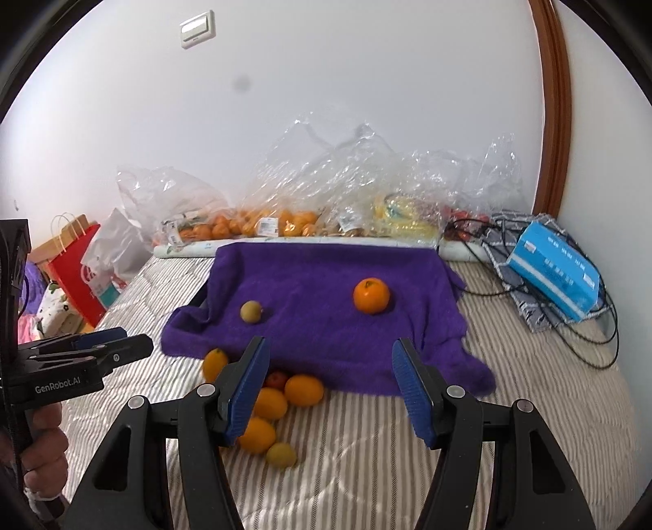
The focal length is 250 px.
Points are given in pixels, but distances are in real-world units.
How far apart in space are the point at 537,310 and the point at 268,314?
14.62 inches

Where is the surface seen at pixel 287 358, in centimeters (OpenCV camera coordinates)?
(-4.1, 7.7, 22.8)

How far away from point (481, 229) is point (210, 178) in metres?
0.58

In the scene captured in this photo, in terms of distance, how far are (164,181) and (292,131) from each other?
238 millimetres

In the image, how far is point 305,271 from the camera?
15.09 inches

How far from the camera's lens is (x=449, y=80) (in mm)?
340

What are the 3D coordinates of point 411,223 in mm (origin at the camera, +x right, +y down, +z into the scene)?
(127, -85, 375)

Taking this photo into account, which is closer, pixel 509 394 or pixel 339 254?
pixel 509 394

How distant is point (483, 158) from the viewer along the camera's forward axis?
367 mm

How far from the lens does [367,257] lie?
0.37m

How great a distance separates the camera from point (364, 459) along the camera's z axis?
17.5cm

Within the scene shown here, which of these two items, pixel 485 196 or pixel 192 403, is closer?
pixel 192 403

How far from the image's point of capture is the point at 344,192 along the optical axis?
0.45m

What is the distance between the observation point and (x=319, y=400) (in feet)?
0.71

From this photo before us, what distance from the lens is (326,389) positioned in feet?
0.78

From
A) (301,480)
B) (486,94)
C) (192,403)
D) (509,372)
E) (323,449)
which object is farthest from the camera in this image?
(486,94)

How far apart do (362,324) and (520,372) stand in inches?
8.03

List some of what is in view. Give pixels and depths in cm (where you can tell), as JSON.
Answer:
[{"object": "red paper bag", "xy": [78, 277]}, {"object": "small fruit", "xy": [251, 312], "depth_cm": 29.9}, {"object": "blue tissue box", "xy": [556, 269]}]
